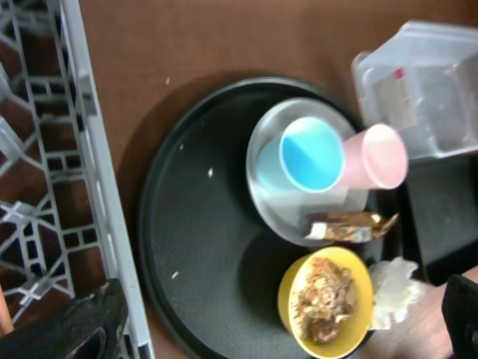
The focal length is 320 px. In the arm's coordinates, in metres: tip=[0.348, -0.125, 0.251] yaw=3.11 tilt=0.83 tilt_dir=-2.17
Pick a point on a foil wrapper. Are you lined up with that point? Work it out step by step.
Foil wrapper: pixel (351, 227)
Spot straight below the gripper: (150, 263)
Gap right in the picture ≈ 0.230 m
Gap up in the picture ≈ 0.043 m
Picture right, in the arm's axes = (cos(yaw), sin(yaw)) = (cos(3.11), sin(3.11)) = (-1.000, 0.032)
Picture up, in the arm's axes = (-sin(yaw), cos(yaw)) = (-0.032, -1.000)
Move = gap right × picture right + gap up × picture up = 0.230 × (-1.000, 0.032) + 0.043 × (-0.032, -1.000) = (-0.231, -0.036) m
New position = tip + move = (0.348, -0.125) + (-0.231, -0.036) = (0.117, -0.161) m
Distance to move = √((-0.231)² + (-0.036)²) = 0.234 m
Lined up (within 0.02 m)? 0.234 ≥ 0.02, so no
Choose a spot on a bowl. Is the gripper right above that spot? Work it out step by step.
Bowl: pixel (344, 338)
Spot straight below the gripper: (150, 263)
Gap right in the picture ≈ 0.214 m
Gap up in the picture ≈ -0.085 m
Picture right, in the arm's axes = (cos(yaw), sin(yaw)) = (cos(3.11), sin(3.11)) = (-1.000, 0.032)
Picture up, in the arm's axes = (-sin(yaw), cos(yaw)) = (-0.032, -1.000)
Move = gap right × picture right + gap up × picture up = 0.214 × (-1.000, 0.032) + (-0.085) × (-0.032, -1.000) = (-0.211, 0.092) m
New position = tip + move = (0.348, -0.125) + (-0.211, 0.092) = (0.137, -0.033) m
Distance to move = √((-0.211)² + 0.092²) = 0.230 m
Lined up (within 0.02 m)? 0.230 ≥ 0.02, so no
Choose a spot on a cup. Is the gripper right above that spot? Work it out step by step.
Cup: pixel (302, 159)
Spot straight below the gripper: (150, 263)
Gap right in the picture ≈ 0.145 m
Gap up in the picture ≈ 0.116 m
Picture right, in the arm's axes = (cos(yaw), sin(yaw)) = (cos(3.11), sin(3.11)) = (-1.000, 0.032)
Picture up, in the arm's axes = (-sin(yaw), cos(yaw)) = (-0.032, -1.000)
Move = gap right × picture right + gap up × picture up = 0.145 × (-1.000, 0.032) + 0.116 × (-0.032, -1.000) = (-0.149, -0.111) m
New position = tip + move = (0.348, -0.125) + (-0.149, -0.111) = (0.199, -0.236) m
Distance to move = √((-0.149)² + (-0.111)²) = 0.186 m
Lined up (within 0.02 m)? 0.186 ≥ 0.02, so no
